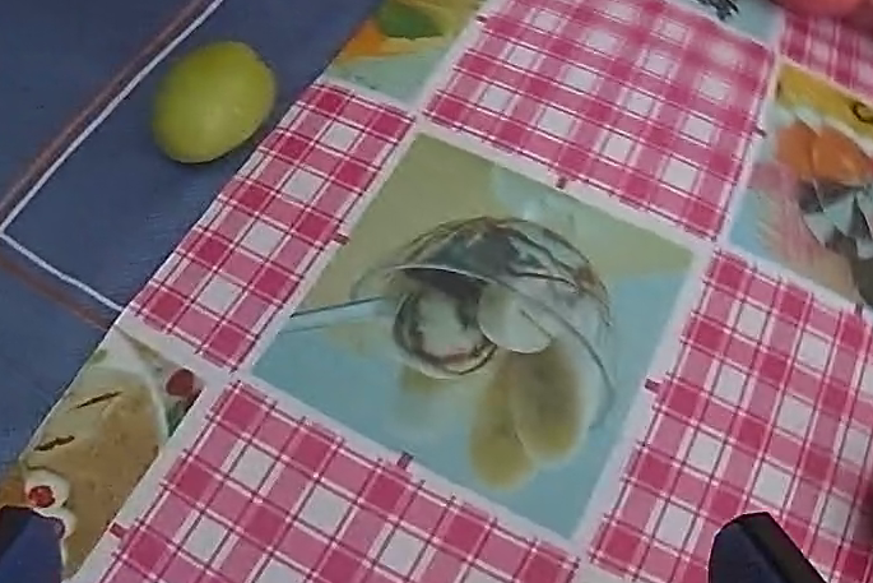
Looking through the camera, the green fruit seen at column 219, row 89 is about 0.274 m away.
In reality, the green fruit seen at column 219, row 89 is 0.049 m wide.
